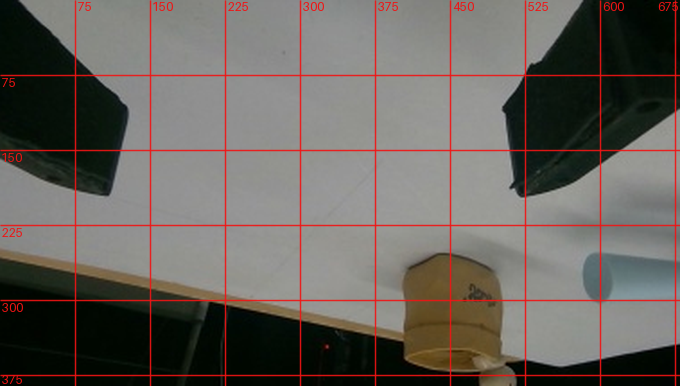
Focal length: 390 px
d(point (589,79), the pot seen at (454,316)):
258 millimeters
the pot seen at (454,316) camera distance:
289 millimeters
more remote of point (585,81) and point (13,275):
point (13,275)
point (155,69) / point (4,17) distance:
125 millimeters
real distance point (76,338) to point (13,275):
304 millimeters
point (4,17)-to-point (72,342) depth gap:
1317 millimeters
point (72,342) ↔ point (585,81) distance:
1733 millimeters
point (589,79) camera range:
60 millimeters
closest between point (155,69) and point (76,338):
point (155,69)
